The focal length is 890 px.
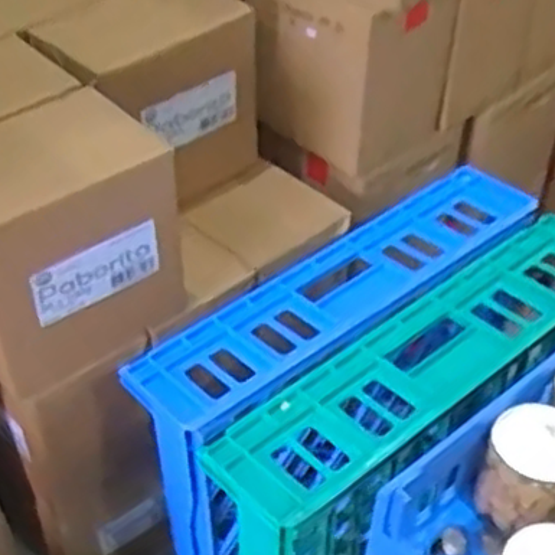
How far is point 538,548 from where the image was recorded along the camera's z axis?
83.8 cm

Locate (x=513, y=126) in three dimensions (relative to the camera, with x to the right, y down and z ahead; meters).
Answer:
(0.449, -0.286, 1.774)

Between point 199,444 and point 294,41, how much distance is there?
2.267 ft

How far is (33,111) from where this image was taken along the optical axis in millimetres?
1180

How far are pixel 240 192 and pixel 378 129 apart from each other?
0.252 meters

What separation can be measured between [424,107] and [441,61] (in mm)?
79

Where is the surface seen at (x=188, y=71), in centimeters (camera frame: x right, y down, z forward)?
(-13.2, -29.9, 131.8)

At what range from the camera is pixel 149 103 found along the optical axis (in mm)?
1289

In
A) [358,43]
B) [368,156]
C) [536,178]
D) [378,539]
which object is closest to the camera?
[378,539]

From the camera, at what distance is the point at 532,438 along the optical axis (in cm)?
93.4

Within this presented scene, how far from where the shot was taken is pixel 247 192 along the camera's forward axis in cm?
154.5

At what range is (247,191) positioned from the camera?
154.3 centimetres

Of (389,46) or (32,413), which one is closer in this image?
(32,413)

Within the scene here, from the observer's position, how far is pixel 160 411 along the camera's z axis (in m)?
1.066

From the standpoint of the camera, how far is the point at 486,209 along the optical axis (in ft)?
4.624

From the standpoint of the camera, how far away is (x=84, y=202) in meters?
1.050

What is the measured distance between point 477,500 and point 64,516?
65.9 cm

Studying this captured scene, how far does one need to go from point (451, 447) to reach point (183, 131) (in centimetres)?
68.8

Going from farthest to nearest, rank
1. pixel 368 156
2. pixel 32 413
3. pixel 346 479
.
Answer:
pixel 368 156
pixel 32 413
pixel 346 479

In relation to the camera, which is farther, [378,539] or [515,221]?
[515,221]

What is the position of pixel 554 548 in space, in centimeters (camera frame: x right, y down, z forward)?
(25.8, 25.4, 83.8)

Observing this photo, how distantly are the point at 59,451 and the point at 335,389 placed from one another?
443mm

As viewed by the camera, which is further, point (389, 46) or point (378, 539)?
point (389, 46)
